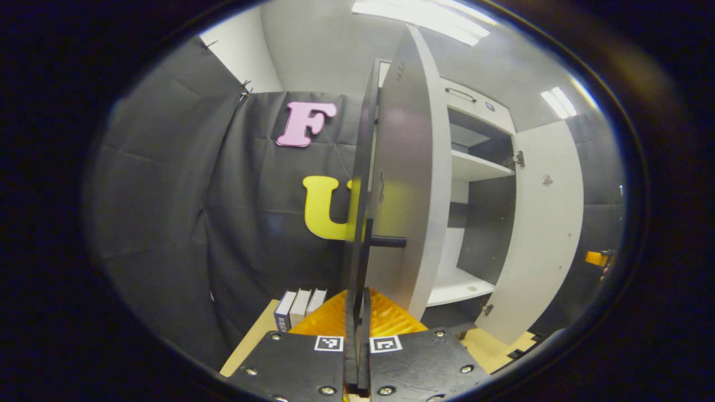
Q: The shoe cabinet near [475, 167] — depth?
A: about 18.7 inches
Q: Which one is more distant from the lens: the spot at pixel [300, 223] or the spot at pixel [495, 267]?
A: the spot at pixel [300, 223]
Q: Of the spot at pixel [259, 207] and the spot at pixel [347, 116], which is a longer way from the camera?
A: the spot at pixel [347, 116]
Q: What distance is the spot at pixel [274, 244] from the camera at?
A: about 30.7 inches
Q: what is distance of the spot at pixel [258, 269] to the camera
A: about 29.5 inches
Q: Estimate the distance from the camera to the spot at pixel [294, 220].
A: about 31.9 inches
